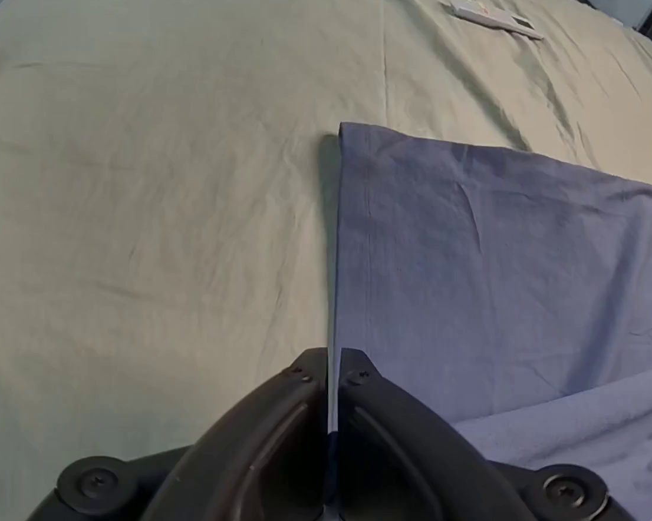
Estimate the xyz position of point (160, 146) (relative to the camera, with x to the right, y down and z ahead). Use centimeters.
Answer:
(-12.3, -7.9, 21.8)

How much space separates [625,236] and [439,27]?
30.9 centimetres

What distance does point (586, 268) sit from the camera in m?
0.209

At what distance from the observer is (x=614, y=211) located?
0.769 feet

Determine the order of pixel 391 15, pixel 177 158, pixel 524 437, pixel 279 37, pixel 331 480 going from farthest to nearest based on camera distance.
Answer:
pixel 391 15
pixel 279 37
pixel 177 158
pixel 524 437
pixel 331 480

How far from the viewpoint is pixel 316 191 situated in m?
0.214

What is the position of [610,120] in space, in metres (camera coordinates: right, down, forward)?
(0.362, -0.163, 0.294)

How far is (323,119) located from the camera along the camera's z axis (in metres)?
0.239

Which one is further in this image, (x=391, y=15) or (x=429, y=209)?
(x=391, y=15)

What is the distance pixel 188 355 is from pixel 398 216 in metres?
0.151

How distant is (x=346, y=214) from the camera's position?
0.206 metres

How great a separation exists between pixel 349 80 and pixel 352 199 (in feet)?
0.419

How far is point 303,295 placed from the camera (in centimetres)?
18.7

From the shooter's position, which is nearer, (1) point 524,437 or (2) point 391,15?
(1) point 524,437

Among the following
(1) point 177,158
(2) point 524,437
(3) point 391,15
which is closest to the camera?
(2) point 524,437

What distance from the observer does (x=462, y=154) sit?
0.233 meters

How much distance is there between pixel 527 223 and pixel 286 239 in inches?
6.86

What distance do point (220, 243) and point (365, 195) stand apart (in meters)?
0.096

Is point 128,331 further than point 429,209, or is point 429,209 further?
point 429,209

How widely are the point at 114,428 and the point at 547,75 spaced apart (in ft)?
1.731

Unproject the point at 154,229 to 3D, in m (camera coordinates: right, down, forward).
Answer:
(-0.108, -0.016, 0.194)

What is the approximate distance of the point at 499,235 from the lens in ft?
0.696

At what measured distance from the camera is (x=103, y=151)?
21.3 cm
